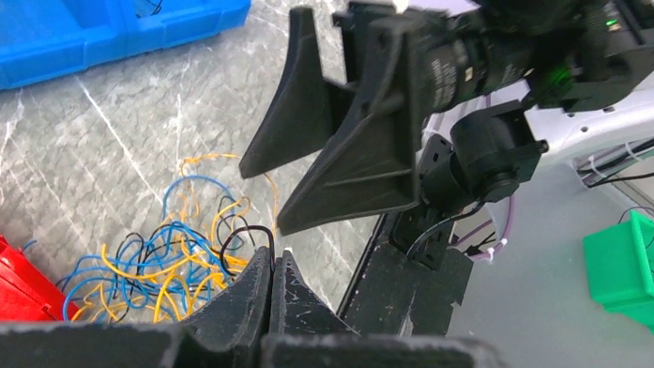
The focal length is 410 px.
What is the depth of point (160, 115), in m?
0.423
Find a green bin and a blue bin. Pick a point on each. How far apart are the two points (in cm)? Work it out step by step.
Green bin: at (638, 273), depth ~ 50.6 cm
Blue bin: at (3, 34), depth ~ 39.0 cm
Difference across the image ~ 76.1 cm
Depth difference = 50.6 - 39.0 = 11.6 cm
Total distance = sqrt(difference across the image**2 + depth difference**2) = sqrt(76.1**2 + 11.6**2) = 77.0 cm
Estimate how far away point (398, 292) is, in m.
0.441
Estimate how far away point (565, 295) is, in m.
0.540
